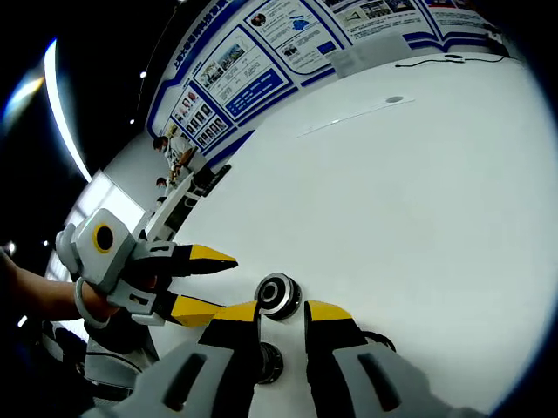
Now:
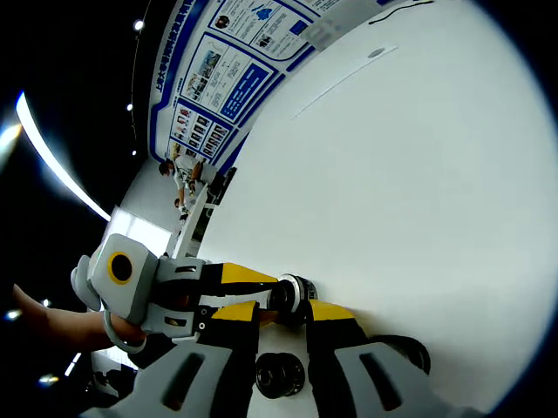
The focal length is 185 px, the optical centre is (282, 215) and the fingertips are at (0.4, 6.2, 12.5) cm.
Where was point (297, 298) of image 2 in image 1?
[286, 296]
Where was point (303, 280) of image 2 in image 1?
[293, 281]
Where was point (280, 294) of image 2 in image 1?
[269, 291]
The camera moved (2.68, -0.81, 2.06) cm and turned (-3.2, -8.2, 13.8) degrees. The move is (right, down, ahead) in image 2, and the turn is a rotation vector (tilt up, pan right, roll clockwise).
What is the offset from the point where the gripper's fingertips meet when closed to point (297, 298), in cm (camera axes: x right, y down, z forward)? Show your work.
In image 1: (286, 296)
Lens distortion: small
Without the rotation = (286, 296) rotated by (3.2, 8.2, -13.8) degrees = (330, 279)
Disparity in x = 330 − 297 = 33 px
Pixels from centre = 330 − 282 = 48 px
Depth = (focal length × move right − pixels from centre × move ahead) ÷ disparity = (185 × 2.68 − 48 × 2.06) ÷ 33 = (495.8 − 98.88) ÷ 33 = 396.92 ÷ 33 = 12.0 cm
Right of the camera ≈ 1.1 cm
Down from the camera ≈ 5.9 cm
From the fingertips = (right, down, depth) − fingertips = (1.1, 5.9, 12.0) − (0.4, 6.2, 12.5) = (0.7, -0.3, -0.5) cm
Is that point where the fingertips would close? yes
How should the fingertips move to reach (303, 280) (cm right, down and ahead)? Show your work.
In image 1: (293, 281)
Lens distortion: small
Without the rotation = (293, 281) rotated by (3.2, 8.2, -13.8) degrees = (334, 263)
Disparity in x = 334 − 303 = 31 px
Pixels from centre = 334 − 282 = 52 px
Depth = (focal length × move right − pixels from centre × move ahead) ÷ disparity = (185 × 2.68 − 52 × 2.06) ÷ 31 = (495.8 − 107.12) ÷ 31 = 388.68 ÷ 31 = 12.5 cm
Right of the camera ≈ 1.5 cm
Down from the camera ≈ 4.7 cm
From the fingertips = (right, down, depth) − fingertips = (1.5, 4.7, 12.5) − (0.4, 6.2, 12.5) = (1.1, -1.5, 0.0) cm
Is that point where the fingertips would close? maybe
